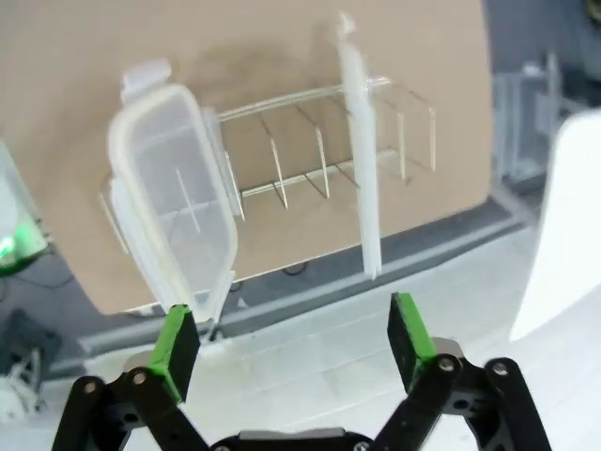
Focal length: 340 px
Prompt: how far away is point [488, 256] from the camera in this shot
Report lengths in meters. No need to be exact. Reply in plain English.
Response: Maybe 1.7 m.

Prompt: Okay, point [532, 110] versus point [323, 419]: which one's closer to the camera? Reply in plain English.
Response: Closer: point [323, 419]

Prompt: Which sits in front relative to the camera, point [392, 256] or point [500, 150]? Reply in plain English.
Response: Should be point [500, 150].

Prompt: Along the viewing direction, how far away is point [61, 306]? Report lengths in meters. No need to be exact. Reply in plain English.
Response: 1.4 m, roughly.

